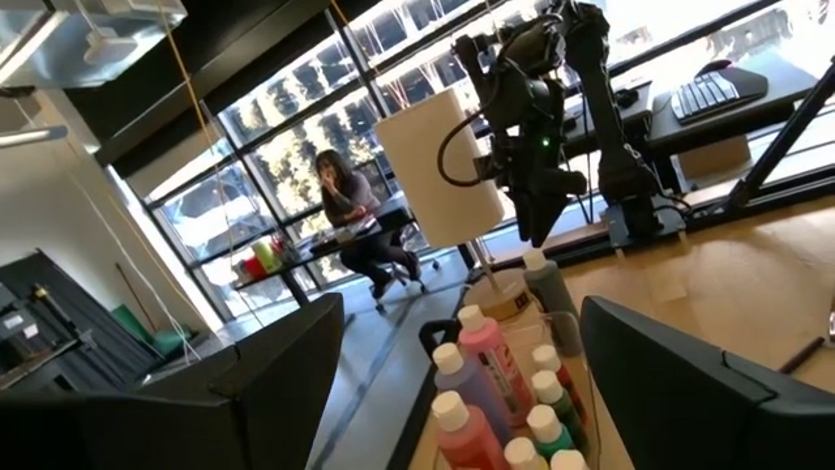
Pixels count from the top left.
Operator: Where does the pink bottle @ <479, 338> sit relative to the end effector, in its frame, along all three axes (cm)?
Robot: right: 5.6, down: 22.3 and forward: 32.9
